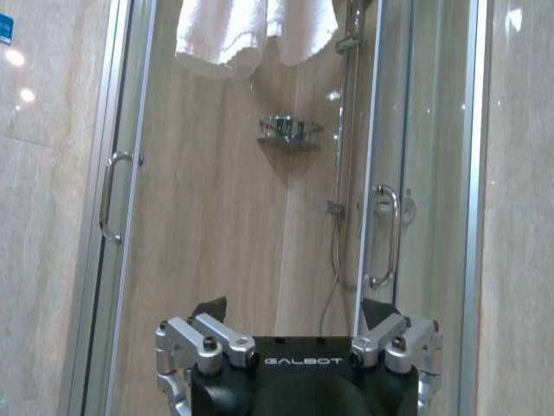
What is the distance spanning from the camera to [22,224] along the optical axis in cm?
86.1

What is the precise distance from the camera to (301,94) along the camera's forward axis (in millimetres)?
1483

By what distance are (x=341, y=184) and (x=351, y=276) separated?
28.4 centimetres

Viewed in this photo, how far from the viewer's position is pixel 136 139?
0.622 meters

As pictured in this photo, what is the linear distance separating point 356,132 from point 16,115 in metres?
1.153

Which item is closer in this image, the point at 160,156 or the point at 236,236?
the point at 160,156

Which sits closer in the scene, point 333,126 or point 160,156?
point 160,156

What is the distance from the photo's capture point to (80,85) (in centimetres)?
94.2

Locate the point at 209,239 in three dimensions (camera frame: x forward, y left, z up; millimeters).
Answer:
(1236, 306, -92)

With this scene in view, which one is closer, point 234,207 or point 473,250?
point 473,250

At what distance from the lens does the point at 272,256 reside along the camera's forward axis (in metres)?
1.430

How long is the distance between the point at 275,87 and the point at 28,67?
0.957 metres

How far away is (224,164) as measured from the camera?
1.276 metres

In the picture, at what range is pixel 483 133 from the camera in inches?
30.95

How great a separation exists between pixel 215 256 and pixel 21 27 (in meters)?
0.849

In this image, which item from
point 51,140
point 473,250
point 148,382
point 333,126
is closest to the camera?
point 473,250

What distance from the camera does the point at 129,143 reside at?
25.97 inches

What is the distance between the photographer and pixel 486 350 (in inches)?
29.30

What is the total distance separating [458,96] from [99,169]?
1.152m

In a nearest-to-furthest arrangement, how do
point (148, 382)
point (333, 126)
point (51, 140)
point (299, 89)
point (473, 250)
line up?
1. point (473, 250)
2. point (51, 140)
3. point (148, 382)
4. point (333, 126)
5. point (299, 89)

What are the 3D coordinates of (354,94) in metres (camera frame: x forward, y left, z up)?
(1.179, -0.312, 0.368)

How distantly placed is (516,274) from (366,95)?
2.234 feet

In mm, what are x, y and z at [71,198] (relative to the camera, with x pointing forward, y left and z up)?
(931, 693, 31)
